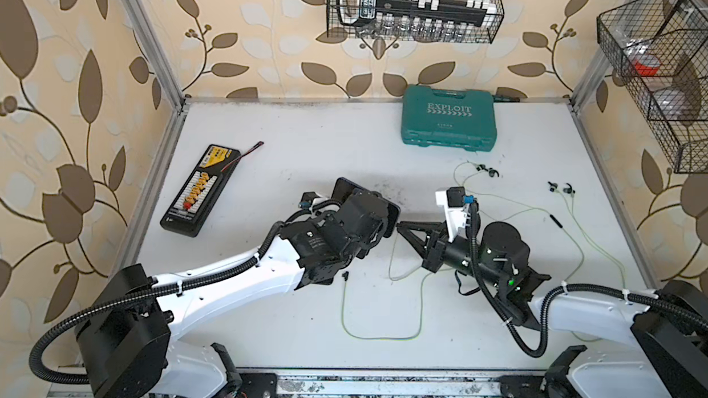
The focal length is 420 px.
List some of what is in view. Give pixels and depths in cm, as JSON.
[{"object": "green plastic tool case", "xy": [467, 120], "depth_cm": 112.7}, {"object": "black socket holder rail", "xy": [402, 9], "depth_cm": 84.8}, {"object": "red item in basket", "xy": [647, 65], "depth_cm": 82.2}, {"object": "black yellow battery pack", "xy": [190, 210], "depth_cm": 95.7}]
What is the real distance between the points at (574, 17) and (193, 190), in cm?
102.7
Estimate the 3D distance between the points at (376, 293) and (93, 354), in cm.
55.2
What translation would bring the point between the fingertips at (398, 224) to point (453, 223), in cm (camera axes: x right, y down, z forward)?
8.9, -1.7, -6.9
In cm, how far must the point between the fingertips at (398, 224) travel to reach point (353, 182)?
12.1
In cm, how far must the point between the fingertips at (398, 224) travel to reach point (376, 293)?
18.2
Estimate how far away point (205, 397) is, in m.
0.625
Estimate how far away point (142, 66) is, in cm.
112.4
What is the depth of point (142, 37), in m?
1.075
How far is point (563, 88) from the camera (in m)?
1.242
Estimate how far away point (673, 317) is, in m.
0.490
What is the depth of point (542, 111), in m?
1.210
